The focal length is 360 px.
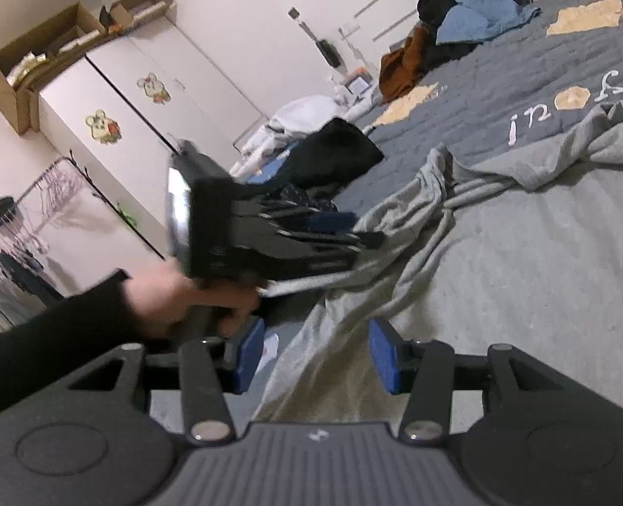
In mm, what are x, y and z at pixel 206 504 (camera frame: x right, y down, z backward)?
(-15, 35, -40)

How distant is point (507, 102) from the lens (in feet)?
1.63

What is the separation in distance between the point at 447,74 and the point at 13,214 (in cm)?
246.5

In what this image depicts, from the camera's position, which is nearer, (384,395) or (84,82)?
(384,395)

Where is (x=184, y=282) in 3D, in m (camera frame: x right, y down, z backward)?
(-0.099, 0.024, -0.274)

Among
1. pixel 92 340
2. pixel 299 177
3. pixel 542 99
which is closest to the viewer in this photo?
pixel 92 340

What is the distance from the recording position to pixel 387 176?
62.6 centimetres

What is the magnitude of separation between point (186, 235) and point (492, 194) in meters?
0.32

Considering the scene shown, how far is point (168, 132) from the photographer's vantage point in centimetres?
209.4

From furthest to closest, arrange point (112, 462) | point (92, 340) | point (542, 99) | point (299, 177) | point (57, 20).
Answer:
point (57, 20), point (299, 177), point (542, 99), point (92, 340), point (112, 462)

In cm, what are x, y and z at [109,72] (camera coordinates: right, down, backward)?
(-131.2, -115.1, -188.1)

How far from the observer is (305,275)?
270mm

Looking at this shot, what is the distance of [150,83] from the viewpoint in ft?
6.74

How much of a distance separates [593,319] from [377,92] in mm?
1096

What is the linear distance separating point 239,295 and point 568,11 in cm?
94.0

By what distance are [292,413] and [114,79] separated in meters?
2.36

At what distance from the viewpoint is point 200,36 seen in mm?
2245

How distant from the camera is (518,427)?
0.05 metres

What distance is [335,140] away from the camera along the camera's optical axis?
0.75 m

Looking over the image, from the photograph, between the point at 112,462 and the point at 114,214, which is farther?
the point at 114,214

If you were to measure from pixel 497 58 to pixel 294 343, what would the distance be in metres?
0.74

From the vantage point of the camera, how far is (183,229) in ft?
0.79

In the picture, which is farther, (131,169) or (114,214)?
(114,214)
